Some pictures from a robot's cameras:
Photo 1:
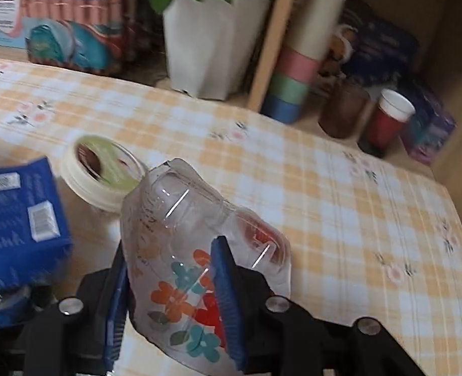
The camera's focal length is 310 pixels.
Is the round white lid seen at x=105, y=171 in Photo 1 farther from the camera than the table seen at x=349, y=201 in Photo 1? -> No.
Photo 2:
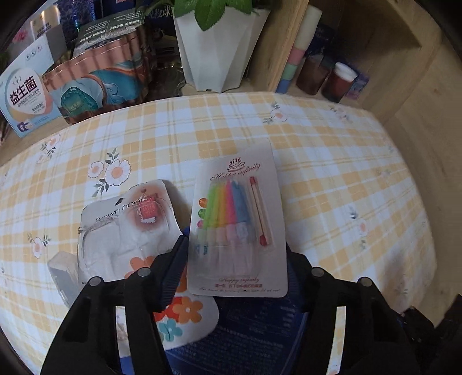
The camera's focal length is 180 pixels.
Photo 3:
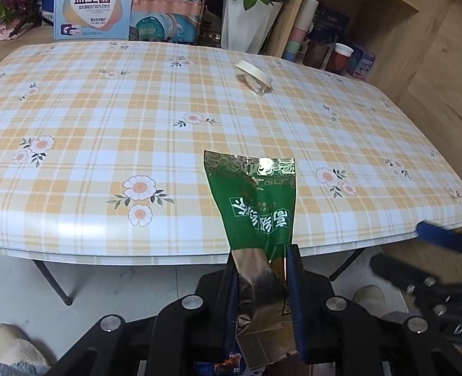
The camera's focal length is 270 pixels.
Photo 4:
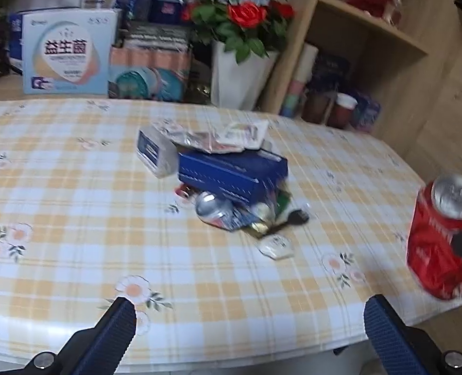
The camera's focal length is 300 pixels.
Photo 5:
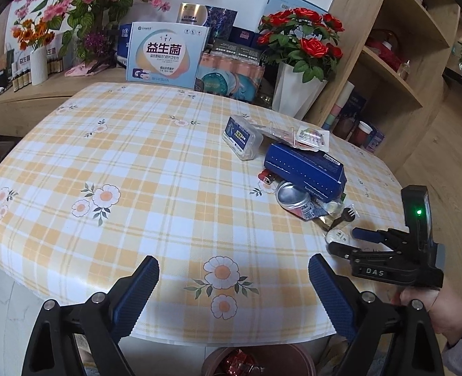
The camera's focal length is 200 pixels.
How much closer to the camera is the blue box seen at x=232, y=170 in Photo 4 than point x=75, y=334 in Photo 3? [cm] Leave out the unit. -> 16.7
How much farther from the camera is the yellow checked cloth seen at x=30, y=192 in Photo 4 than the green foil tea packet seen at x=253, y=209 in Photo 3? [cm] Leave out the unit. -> 24.7
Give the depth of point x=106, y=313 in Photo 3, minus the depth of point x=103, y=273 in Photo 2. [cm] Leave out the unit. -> 51.4
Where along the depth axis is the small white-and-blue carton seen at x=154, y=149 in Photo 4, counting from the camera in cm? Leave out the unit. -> 43.8
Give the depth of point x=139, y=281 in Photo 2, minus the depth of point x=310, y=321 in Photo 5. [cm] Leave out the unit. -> -11.5
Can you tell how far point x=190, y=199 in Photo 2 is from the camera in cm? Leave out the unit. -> 19.1
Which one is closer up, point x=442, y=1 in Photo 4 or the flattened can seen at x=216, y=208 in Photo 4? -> flattened can seen at x=216, y=208 in Photo 4
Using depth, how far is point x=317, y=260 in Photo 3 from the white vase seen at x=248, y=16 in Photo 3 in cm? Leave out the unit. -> 80.0
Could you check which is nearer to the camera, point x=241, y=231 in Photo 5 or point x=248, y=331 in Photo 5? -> point x=248, y=331 in Photo 5
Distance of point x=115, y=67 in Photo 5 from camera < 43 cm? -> No.
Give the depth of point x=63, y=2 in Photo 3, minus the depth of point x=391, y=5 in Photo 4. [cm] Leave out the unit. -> -13.4
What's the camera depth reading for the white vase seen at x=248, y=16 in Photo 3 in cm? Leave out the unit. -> 64.0
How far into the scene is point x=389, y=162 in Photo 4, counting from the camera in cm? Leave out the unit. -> 75.6
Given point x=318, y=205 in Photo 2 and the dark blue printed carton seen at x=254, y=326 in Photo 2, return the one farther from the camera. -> point x=318, y=205 in Photo 2
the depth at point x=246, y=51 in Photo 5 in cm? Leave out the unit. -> 61.1
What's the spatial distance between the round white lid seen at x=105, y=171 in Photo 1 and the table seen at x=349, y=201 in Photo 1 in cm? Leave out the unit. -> 29.4
